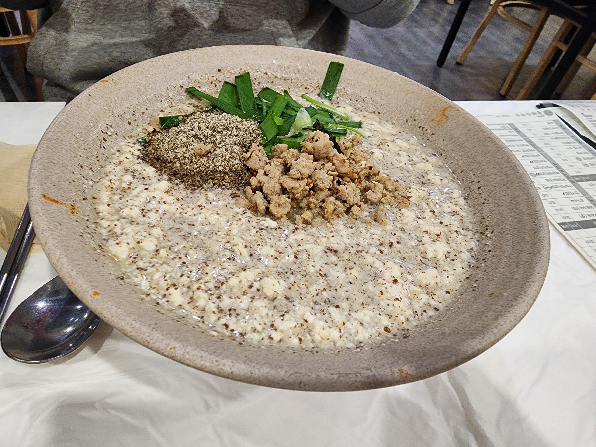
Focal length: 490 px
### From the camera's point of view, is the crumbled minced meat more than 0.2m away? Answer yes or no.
Yes

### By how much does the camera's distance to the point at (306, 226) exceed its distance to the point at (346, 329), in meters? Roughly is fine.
0.04

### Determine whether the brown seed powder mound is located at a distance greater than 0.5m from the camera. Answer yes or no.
No

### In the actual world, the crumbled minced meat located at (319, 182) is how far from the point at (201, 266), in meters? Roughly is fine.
0.08

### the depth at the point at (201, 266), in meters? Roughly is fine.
0.22

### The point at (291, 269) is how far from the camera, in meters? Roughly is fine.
0.23

